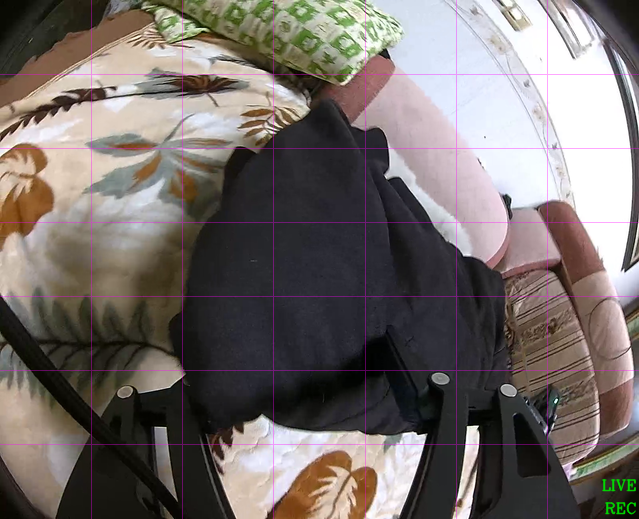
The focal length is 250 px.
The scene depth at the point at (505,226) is 65.7 cm.
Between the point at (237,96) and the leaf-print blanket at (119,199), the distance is 24.4 cm.
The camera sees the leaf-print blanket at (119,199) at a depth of 14.2 cm.
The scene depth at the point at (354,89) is 39.6 cm.
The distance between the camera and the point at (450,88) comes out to 53.4 cm.
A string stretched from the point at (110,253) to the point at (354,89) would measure 49.1 cm.
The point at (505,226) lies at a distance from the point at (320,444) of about 85.6 cm.
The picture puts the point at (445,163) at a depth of 49.3 cm.
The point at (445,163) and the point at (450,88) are 33.3 cm apart.
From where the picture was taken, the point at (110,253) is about 12.0 cm away.
